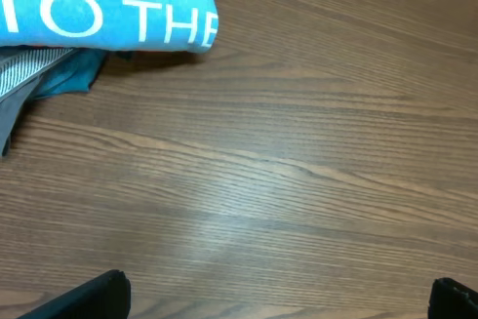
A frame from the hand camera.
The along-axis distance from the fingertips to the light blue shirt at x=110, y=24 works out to 207 mm.
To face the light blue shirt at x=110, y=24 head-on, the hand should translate 136 mm left and 70 mm up.
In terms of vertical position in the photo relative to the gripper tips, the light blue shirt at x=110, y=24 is further up.
